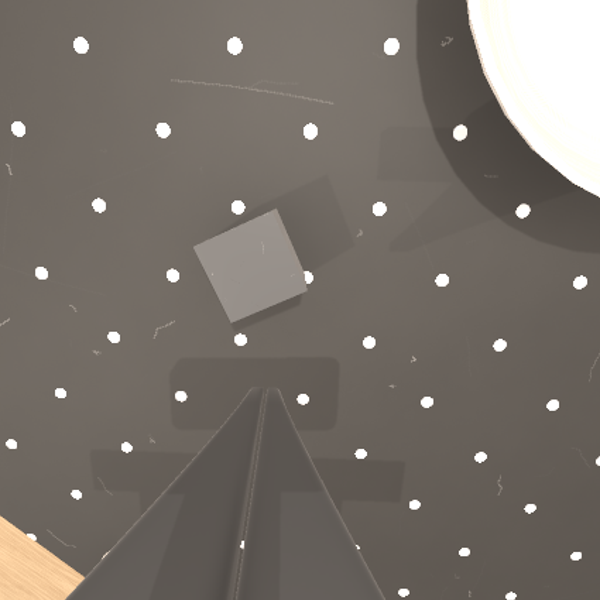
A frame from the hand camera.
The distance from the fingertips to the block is two inches.
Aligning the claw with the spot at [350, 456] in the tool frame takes two inches right and three inches down.
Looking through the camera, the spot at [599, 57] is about six inches away.
